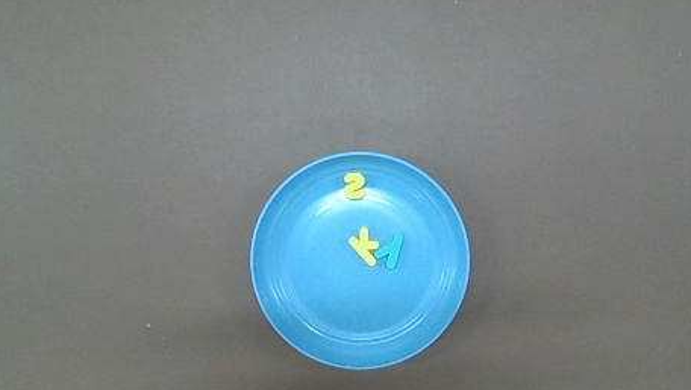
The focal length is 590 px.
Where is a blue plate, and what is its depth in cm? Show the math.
Pixel: (361, 252)
Opposite edges: (250, 260), (469, 260)
Span in pixels = 469 − 250 = 219 px
Real span ≈ 19.7 cm
Depth = focal length × real span / span in pixels = 590 × 19.7 / 219 = 53.1 cm
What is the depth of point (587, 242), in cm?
55.3
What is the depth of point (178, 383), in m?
0.56
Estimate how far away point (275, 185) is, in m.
0.55
